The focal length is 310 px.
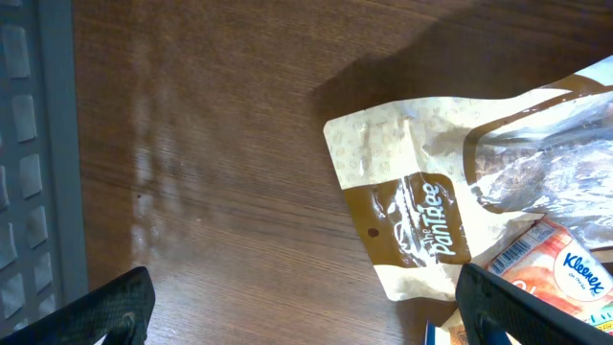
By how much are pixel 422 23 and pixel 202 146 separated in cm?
16.8

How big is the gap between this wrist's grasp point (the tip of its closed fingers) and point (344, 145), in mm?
113

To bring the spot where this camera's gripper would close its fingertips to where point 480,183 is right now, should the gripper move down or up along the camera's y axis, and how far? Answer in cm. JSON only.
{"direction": "up", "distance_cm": 2.8}

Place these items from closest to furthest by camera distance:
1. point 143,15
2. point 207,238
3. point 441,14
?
point 441,14 → point 143,15 → point 207,238

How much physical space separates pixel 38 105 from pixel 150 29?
9.0cm

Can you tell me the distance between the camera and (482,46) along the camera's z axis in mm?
185

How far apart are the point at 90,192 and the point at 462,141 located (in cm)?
28.1

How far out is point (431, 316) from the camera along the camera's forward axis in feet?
0.81

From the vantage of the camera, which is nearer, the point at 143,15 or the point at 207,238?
the point at 143,15

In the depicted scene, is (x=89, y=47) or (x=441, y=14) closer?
(x=441, y=14)

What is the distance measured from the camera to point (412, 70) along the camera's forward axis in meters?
0.19

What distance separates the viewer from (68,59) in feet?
0.72

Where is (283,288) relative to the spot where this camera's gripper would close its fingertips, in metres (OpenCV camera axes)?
(-0.019, 0.062, 0.162)

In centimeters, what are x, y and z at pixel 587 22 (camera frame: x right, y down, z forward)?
(15.8, -8.5, 17.4)

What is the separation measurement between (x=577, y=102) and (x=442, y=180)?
0.237ft

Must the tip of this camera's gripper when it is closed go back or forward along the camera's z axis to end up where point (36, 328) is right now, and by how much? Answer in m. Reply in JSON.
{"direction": "back", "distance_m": 0.035}

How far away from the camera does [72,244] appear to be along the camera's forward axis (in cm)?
25.6

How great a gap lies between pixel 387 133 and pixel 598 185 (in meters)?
0.12

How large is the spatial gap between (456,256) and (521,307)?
142 mm

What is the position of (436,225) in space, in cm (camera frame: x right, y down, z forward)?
(8.1, 3.3, 19.4)

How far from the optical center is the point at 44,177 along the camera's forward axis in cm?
21.5

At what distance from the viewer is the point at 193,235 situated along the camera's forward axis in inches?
9.99

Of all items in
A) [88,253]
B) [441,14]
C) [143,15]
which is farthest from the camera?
[88,253]

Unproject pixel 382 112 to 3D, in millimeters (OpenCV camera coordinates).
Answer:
(43, -35, 180)

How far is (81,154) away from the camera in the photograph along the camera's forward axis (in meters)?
0.25

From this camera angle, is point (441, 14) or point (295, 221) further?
point (295, 221)

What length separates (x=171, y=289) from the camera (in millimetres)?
275
